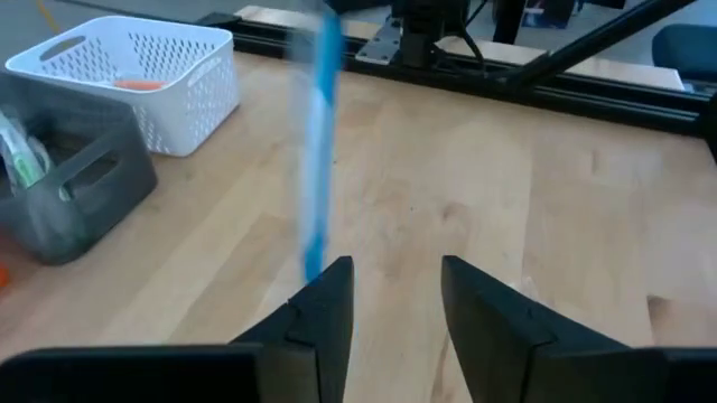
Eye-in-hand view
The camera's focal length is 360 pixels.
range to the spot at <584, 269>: 300 millimetres
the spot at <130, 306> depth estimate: 278 millimetres
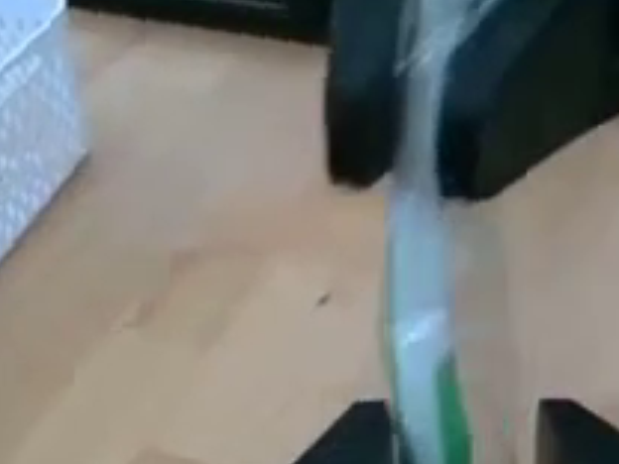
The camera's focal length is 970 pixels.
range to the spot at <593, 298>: 403 millimetres
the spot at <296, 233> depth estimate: 456 millimetres
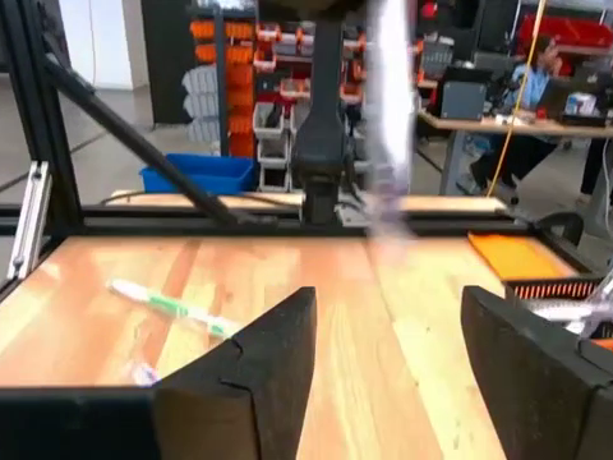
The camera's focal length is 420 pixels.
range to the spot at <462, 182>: 2879 millimetres
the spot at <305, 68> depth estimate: 2066 millimetres
